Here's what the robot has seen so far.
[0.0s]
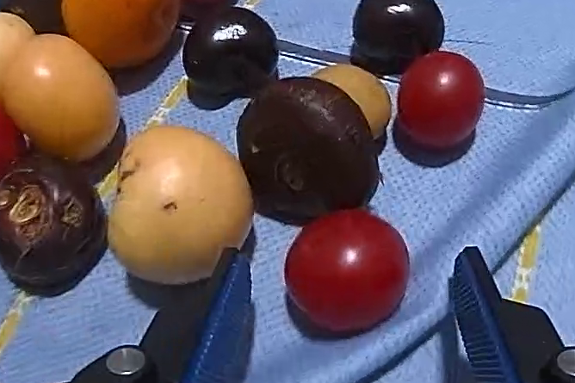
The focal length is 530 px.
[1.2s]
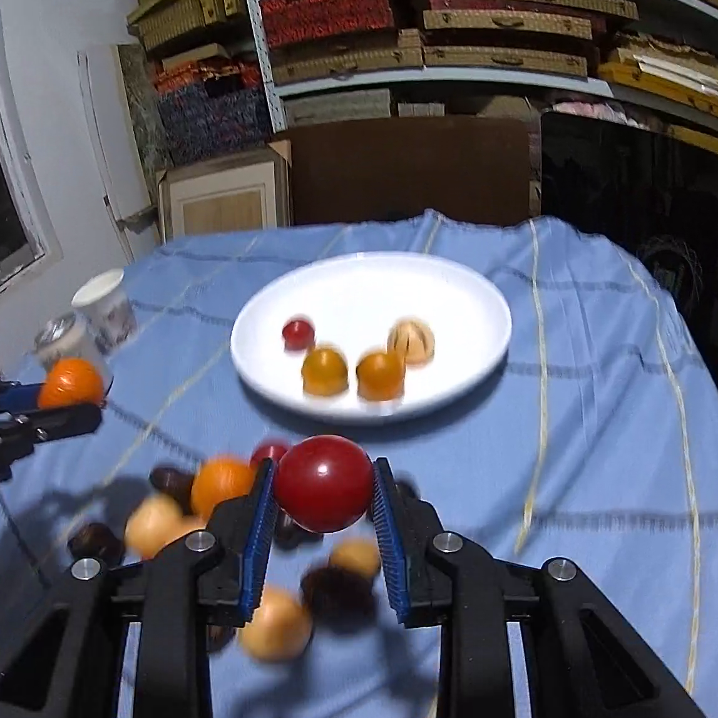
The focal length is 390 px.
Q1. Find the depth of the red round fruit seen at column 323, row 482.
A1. About 4.0 inches

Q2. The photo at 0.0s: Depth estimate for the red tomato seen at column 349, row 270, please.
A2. About 4.7 inches

